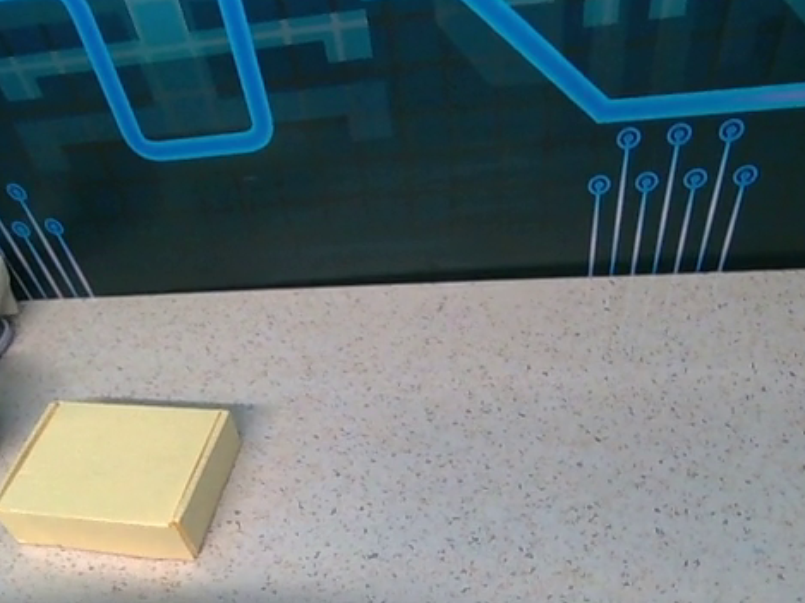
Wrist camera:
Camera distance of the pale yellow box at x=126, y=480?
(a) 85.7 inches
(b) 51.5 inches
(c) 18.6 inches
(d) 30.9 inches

(c)

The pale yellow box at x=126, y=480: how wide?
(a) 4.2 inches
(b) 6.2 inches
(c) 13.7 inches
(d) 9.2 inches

(b)

